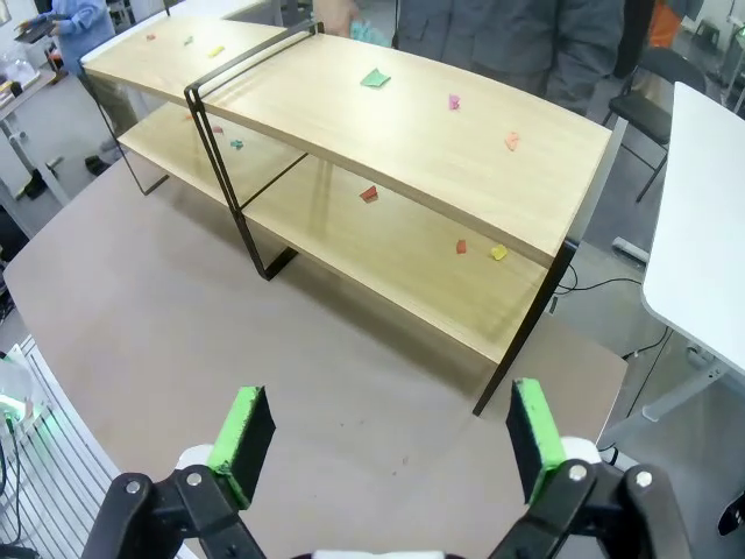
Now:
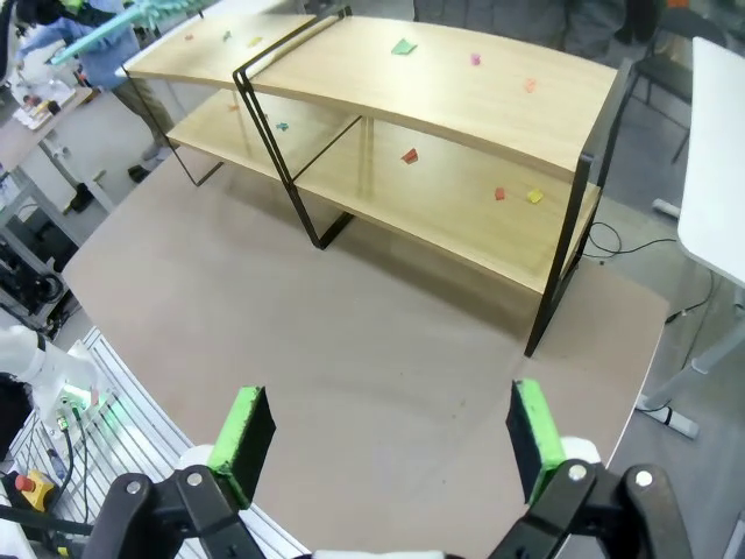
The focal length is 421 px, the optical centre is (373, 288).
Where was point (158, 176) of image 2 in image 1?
[108, 179]
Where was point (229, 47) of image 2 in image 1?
[189, 54]
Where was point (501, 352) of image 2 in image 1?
[448, 408]
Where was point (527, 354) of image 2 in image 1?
[476, 412]
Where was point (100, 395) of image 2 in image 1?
[35, 407]
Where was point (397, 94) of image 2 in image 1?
[362, 138]
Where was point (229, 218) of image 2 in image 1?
[175, 235]
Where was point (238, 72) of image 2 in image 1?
[190, 89]
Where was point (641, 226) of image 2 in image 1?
[599, 263]
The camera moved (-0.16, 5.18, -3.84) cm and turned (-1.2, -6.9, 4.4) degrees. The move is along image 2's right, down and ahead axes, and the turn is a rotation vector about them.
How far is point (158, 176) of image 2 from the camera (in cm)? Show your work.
Same point in image 1: (108, 179)
Lens distortion: too large to triangulate
Depth by eye ≈ 98.8 cm
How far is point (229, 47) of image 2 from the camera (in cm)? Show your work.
Same point in image 1: (189, 54)
Lens distortion: too large to triangulate
Depth by eye ≈ 55.2 cm
